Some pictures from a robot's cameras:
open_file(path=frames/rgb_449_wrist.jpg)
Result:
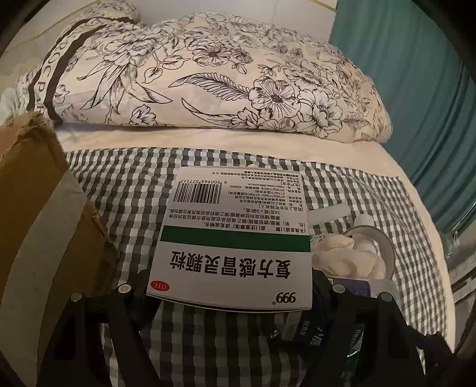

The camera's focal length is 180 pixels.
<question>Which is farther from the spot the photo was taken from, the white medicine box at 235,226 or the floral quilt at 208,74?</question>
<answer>The floral quilt.</answer>
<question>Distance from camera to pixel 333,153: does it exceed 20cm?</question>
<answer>Yes.</answer>
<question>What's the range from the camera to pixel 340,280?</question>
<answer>Approximately 11.2cm.</answer>
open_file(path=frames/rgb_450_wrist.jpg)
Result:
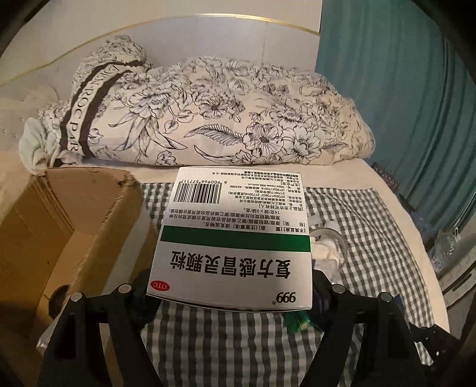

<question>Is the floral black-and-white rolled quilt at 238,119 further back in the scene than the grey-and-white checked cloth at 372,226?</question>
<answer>Yes.</answer>
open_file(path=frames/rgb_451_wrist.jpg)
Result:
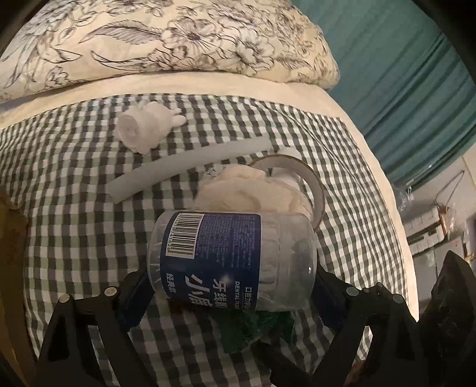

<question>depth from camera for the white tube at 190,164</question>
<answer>Approximately 17.9cm.</answer>
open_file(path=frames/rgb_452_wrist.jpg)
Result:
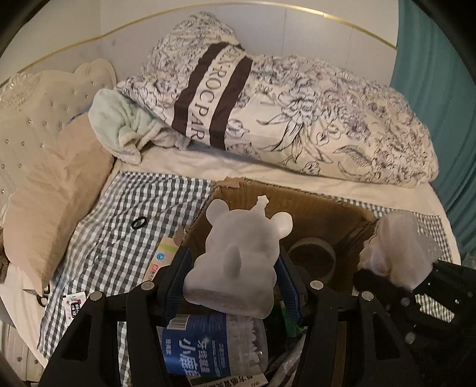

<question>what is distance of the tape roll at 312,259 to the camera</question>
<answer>Approximately 25.6cm.</answer>
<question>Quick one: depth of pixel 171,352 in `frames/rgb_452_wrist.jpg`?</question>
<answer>Approximately 9.8cm.</answer>
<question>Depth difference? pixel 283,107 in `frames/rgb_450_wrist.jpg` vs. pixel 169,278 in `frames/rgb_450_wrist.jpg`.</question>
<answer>Approximately 39.2cm.</answer>
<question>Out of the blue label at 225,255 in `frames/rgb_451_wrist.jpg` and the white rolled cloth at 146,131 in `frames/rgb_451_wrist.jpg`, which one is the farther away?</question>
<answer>The white rolled cloth.</answer>
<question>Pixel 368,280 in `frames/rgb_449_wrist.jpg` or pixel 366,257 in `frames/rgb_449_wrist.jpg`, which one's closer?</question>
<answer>Pixel 368,280 in `frames/rgb_449_wrist.jpg`.</answer>
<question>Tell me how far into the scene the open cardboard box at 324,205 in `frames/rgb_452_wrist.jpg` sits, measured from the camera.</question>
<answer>Approximately 20.5cm.</answer>
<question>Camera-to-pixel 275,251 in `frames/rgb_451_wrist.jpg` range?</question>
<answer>Approximately 8.4cm.</answer>
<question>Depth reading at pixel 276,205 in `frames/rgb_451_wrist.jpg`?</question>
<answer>Approximately 12.8cm.</answer>
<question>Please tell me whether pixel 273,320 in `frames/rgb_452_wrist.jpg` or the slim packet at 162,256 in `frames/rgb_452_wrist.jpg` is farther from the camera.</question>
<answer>The slim packet at 162,256 in `frames/rgb_452_wrist.jpg`.</answer>
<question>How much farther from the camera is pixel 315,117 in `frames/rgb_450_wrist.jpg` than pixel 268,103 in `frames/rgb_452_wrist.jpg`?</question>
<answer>10.4cm.</answer>
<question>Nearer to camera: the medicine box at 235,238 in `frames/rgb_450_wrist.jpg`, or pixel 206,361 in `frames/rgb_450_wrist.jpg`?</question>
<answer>The medicine box at 235,238 in `frames/rgb_450_wrist.jpg`.</answer>
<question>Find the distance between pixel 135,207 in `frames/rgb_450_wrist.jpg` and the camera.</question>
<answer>Approximately 17.2cm.</answer>
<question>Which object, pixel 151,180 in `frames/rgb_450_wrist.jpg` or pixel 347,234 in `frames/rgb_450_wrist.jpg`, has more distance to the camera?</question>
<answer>Pixel 151,180 in `frames/rgb_450_wrist.jpg`.</answer>
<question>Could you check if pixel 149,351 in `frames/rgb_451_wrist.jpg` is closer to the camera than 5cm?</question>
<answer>No.</answer>
